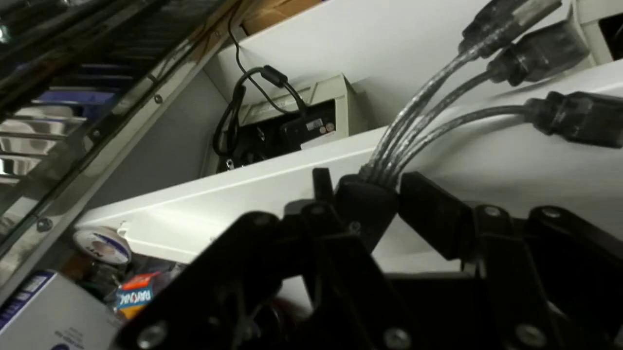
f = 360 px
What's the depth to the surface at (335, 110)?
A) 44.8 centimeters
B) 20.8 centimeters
A) 44.8 centimeters
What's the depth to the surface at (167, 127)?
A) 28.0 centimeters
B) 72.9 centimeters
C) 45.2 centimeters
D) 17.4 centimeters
C) 45.2 centimeters
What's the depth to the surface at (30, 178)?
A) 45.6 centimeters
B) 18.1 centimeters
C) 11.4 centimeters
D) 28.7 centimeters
D) 28.7 centimeters
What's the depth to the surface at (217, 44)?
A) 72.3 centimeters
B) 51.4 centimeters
B) 51.4 centimeters
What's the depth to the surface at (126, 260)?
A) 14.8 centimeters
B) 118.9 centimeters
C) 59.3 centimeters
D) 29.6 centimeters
D) 29.6 centimeters
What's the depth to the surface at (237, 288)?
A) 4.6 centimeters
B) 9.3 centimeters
B) 9.3 centimeters
